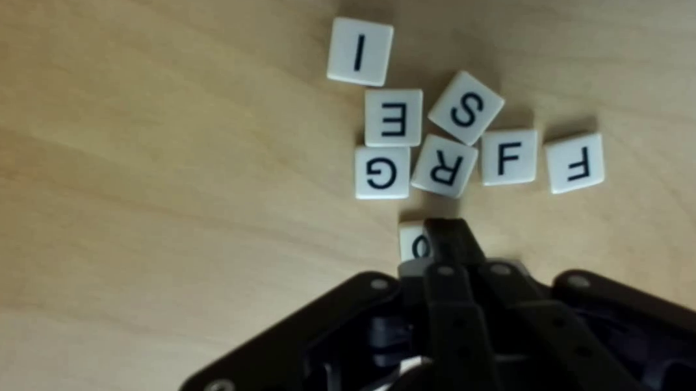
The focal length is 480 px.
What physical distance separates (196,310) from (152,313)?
1.7 centimetres

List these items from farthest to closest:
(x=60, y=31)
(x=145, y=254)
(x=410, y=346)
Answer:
(x=145, y=254) > (x=60, y=31) > (x=410, y=346)

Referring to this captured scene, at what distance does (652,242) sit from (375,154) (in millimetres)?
112

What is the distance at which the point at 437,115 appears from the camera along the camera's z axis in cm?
15.4

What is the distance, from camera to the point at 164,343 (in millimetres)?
187

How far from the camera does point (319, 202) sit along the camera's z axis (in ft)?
0.551

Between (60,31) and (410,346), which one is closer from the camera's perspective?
(410,346)

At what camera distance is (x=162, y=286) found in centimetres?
17.8

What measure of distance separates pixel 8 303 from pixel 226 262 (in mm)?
82

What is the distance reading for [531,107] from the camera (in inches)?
6.20

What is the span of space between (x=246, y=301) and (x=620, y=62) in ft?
0.506

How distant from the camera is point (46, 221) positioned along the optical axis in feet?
0.552

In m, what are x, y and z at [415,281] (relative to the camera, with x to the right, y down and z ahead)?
(0.019, 0.024, 0.131)

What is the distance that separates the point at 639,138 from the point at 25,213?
0.699ft

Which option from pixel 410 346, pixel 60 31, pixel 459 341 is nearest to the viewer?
pixel 459 341

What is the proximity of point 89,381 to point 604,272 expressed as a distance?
207 millimetres

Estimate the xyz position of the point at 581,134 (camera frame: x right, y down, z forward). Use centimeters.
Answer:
(7.9, -2.1, 16.0)

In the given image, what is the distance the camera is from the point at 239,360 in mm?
94

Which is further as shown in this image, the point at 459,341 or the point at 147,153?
the point at 147,153

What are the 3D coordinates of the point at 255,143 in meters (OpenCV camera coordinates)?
(-0.031, -0.017, 0.160)

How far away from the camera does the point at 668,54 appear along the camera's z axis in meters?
0.152

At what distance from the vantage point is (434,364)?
85mm

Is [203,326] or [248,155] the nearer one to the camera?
[248,155]
